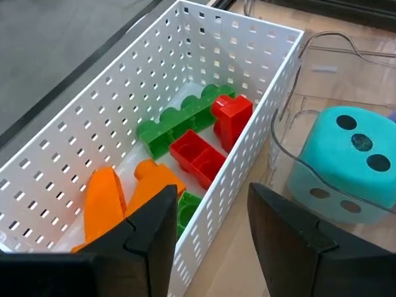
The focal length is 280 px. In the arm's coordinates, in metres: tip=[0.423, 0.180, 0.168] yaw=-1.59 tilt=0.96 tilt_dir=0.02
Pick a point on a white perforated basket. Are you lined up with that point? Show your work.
White perforated basket: pixel (69, 152)
Where the gripper would land if lowered vertically: (214, 276)
Offset right in the image ≈ -0.125 m
Offset up in the image ≈ 0.091 m
Image right, in the arm's axes = (cos(yaw), sin(yaw)) = (cos(-1.59), sin(-1.59)) = (-0.019, -1.000)
Image up, in the arm's axes = (-sin(yaw), cos(yaw)) = (1.000, -0.019)
Move = offset right × image right + offset up × image up = -0.125 × (-0.019, -1.000) + 0.091 × (1.000, -0.019) = (0.093, 0.123) m
New position = tip + move = (0.423, 0.180) + (0.093, 0.123) = (0.516, 0.303) m
Distance to move = √(0.093² + 0.123²) = 0.154 m
Lined up (within 0.02 m)? 0.154 ≥ 0.02, so no
